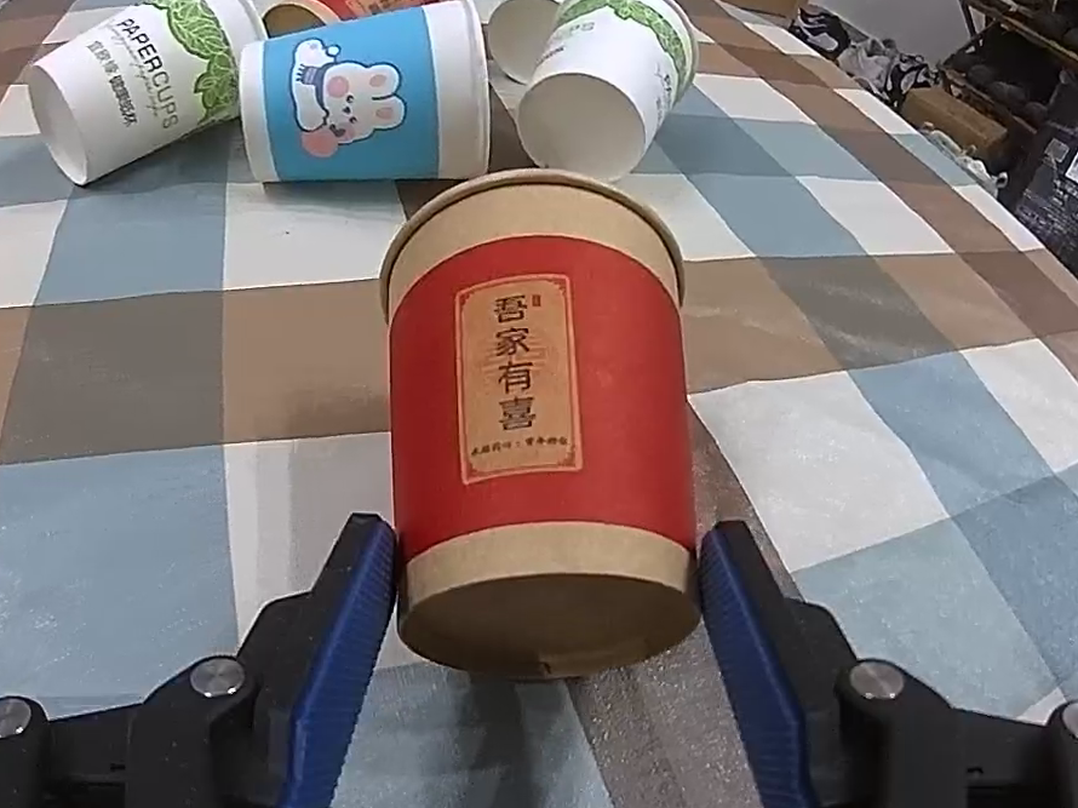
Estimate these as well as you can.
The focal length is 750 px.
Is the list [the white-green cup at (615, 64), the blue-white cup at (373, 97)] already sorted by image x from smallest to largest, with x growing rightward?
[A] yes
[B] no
B
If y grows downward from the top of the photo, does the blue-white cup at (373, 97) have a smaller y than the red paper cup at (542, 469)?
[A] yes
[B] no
A
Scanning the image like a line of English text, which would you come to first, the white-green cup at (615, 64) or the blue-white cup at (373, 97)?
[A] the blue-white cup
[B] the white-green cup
A
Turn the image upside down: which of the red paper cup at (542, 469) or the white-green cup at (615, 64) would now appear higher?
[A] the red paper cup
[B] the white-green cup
A
